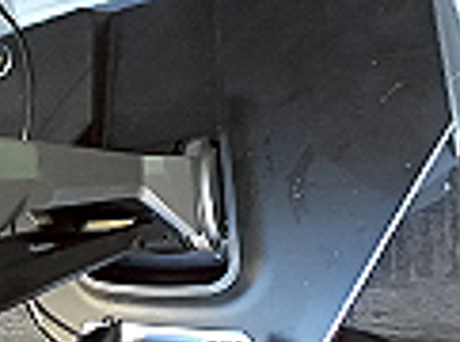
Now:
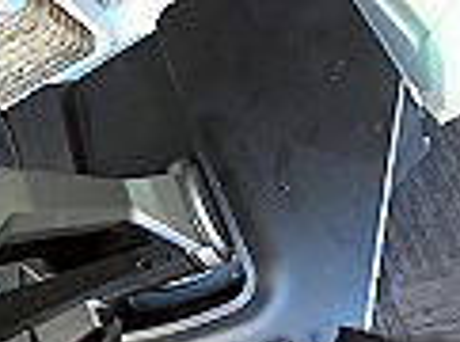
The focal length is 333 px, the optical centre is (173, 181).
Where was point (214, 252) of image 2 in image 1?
[207, 240]
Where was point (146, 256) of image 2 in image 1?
[143, 234]
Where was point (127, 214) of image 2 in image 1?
[136, 192]
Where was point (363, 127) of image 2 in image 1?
[393, 160]
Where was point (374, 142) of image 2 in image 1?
[398, 178]
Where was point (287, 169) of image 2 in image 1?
[302, 177]
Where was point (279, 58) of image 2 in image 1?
[335, 60]
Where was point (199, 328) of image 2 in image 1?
[172, 299]
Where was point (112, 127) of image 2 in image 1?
[140, 75]
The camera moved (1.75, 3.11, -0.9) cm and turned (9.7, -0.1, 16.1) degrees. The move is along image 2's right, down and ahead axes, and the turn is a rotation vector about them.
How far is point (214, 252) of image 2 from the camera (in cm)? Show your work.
Match in image 1: (207, 240)
Lens distortion: small
With the camera's turn undone = (207, 240) rotated by (-9.7, 0.1, -16.1) degrees = (233, 287)
Disparity in y = 287 - 252 = 35 px
Pixels from centre = 287 - 181 = 106 px
Depth = (focal length * move down - pixels from centre * move ahead) / disparity = (333 * 3.11 - 106 * (-0.9)) / 35 = (1035.63 - (-95.4)) / 35 = 1131.03 / 35 = 32.3 cm
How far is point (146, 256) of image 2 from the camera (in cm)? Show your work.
Match in image 1: (143, 234)
Lens distortion: small
With the camera's turn undone = (143, 234) rotated by (-9.7, 0.1, -16.1) degrees = (167, 300)
Disparity in y = 300 - 256 = 44 px
Pixels from centre = 300 - 181 = 119 px
Depth = (focal length * move down - pixels from centre * move ahead) / disparity = (333 * 3.11 - 119 * (-0.9)) / 44 = (1035.63 - (-107.1)) / 44 = 1142.73 / 44 = 26.0 cm
